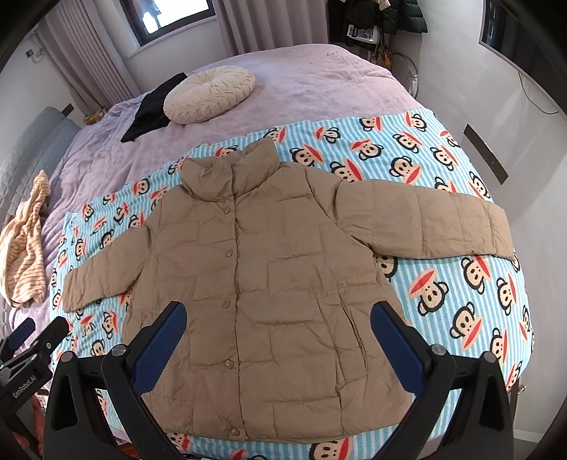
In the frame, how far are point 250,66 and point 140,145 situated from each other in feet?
2.200

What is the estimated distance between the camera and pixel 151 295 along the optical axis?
15.90 inches

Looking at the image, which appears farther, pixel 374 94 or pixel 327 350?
pixel 374 94

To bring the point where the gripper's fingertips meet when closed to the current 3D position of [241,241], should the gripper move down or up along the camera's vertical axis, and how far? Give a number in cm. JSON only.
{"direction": "up", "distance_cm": 3.7}

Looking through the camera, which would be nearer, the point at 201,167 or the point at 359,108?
the point at 201,167

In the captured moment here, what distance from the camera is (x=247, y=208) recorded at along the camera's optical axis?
0.444 meters

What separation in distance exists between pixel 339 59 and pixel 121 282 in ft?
4.037

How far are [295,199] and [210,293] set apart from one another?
0.246 m

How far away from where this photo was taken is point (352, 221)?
1.287 feet

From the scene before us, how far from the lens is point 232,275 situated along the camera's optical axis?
39.5 cm

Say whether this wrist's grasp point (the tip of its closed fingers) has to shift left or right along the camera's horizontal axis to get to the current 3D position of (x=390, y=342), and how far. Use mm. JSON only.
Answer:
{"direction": "right", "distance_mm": 50}

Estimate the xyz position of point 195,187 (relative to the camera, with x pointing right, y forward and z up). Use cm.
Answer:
(-18.7, 46.0, 12.5)

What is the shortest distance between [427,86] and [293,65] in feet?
3.492

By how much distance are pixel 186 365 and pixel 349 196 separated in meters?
0.447

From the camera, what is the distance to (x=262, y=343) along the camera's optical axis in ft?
1.074

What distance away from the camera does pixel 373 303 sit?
0.327m

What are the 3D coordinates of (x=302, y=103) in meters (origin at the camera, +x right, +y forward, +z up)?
(0.079, 0.615, 0.459)

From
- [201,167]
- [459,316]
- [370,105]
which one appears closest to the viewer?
[459,316]

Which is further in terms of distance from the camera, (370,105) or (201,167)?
(370,105)

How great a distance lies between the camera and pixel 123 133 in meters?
0.826

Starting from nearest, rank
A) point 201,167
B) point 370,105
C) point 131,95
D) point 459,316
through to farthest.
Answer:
point 459,316 < point 201,167 < point 370,105 < point 131,95

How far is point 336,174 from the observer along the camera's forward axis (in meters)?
0.464

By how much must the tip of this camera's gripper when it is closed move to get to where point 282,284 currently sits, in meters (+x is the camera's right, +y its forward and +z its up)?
(0.006, 0.240, -0.036)

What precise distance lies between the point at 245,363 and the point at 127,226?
1.676 feet

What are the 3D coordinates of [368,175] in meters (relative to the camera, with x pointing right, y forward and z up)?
(0.205, 0.451, 0.152)

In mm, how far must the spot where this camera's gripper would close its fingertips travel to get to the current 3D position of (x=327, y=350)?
237

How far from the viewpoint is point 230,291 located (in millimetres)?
379
